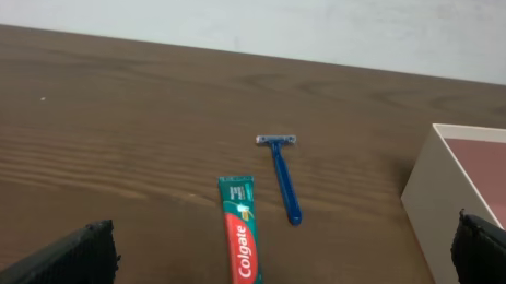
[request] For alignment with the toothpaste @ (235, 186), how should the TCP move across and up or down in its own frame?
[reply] left 1.5 in / down 5.2 in
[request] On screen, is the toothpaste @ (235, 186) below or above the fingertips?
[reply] above
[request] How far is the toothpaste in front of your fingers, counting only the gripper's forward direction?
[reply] 7.5 in
